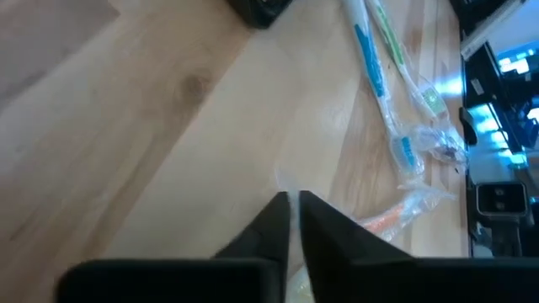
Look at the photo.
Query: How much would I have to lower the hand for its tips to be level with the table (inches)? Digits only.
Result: 0.8
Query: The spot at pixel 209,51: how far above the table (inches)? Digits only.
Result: 0.0
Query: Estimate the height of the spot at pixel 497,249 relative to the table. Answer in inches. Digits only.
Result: 0.9
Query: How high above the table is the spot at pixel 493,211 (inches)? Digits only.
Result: 1.0
